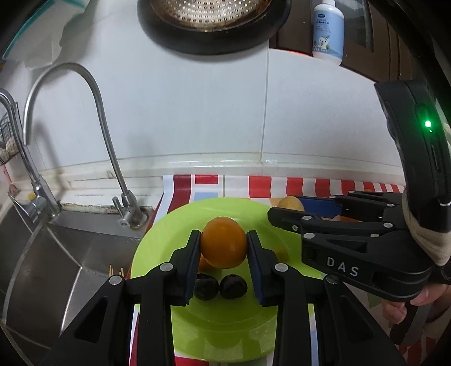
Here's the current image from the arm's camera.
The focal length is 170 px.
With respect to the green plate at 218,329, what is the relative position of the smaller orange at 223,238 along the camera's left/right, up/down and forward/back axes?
right: 0.005 m / up: 0.106 m / back: 0.029 m
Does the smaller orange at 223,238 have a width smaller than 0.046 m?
yes
